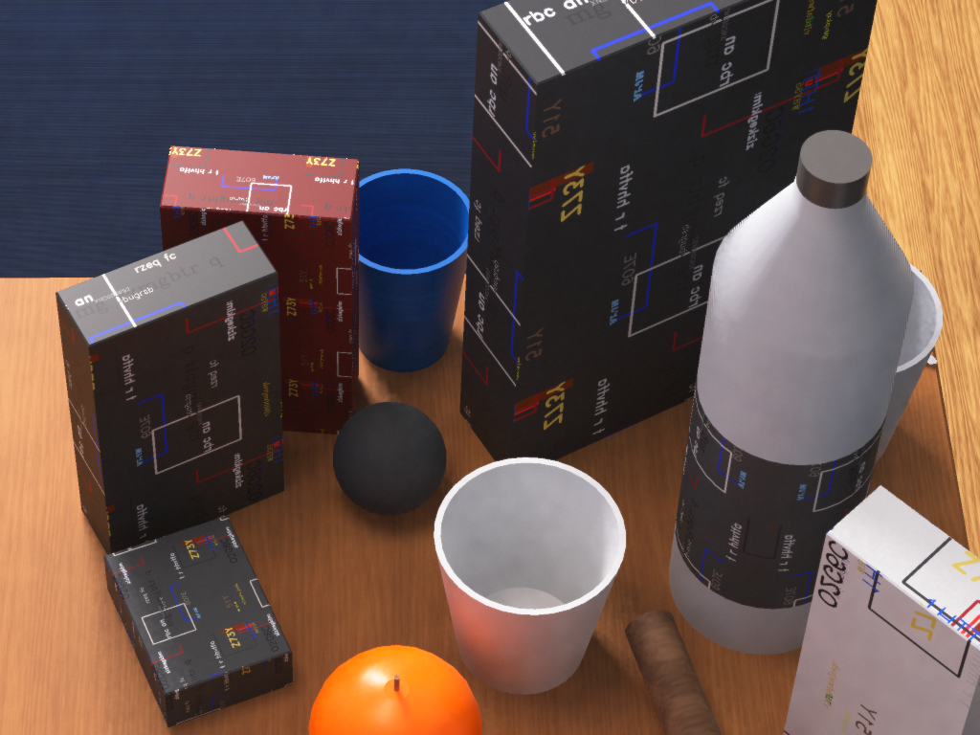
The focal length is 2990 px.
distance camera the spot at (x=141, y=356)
1.37 m.
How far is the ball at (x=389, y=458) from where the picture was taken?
1.46 m.
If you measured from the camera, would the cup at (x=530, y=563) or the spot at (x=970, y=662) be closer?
The spot at (x=970, y=662).
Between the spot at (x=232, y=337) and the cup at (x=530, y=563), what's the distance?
0.19 m.
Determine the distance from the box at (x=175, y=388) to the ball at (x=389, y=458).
0.12 m.
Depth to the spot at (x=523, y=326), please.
1.42 m.
